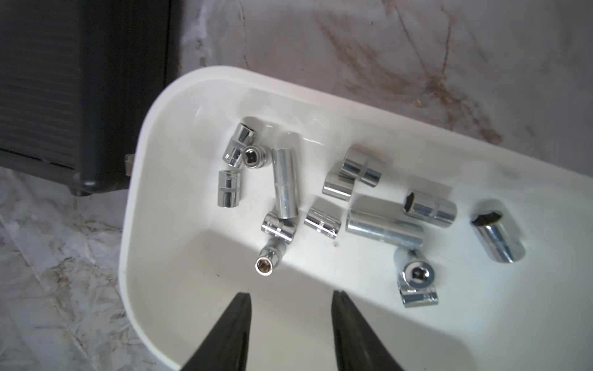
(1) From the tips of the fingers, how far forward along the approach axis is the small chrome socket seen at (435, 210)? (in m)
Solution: 0.049
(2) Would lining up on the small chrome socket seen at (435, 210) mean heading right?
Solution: Yes
